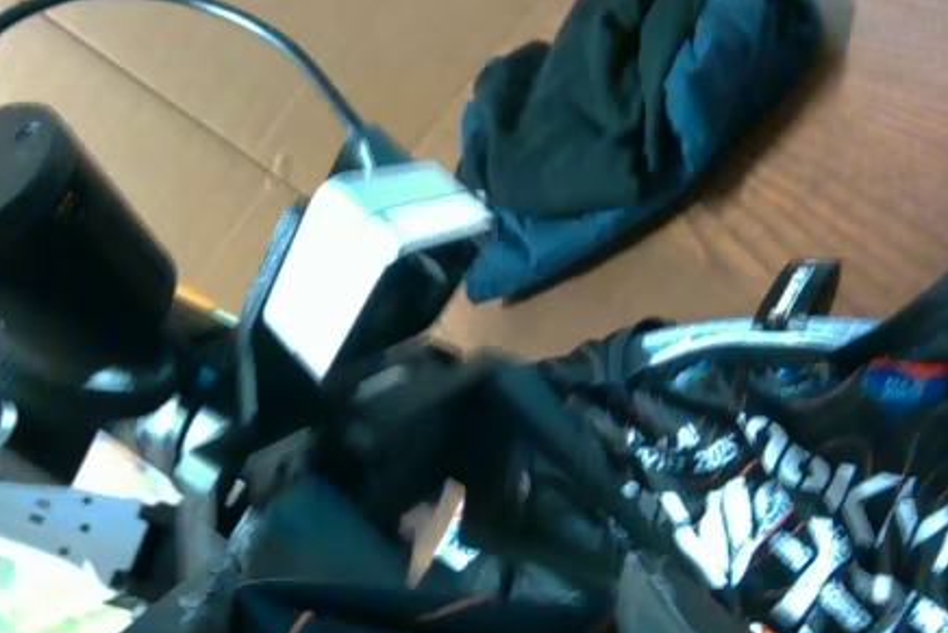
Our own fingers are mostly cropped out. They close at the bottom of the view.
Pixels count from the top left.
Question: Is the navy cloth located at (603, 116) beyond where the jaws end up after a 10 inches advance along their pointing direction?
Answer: yes

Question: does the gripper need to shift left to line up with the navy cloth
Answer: no

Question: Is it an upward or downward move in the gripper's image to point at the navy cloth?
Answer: up

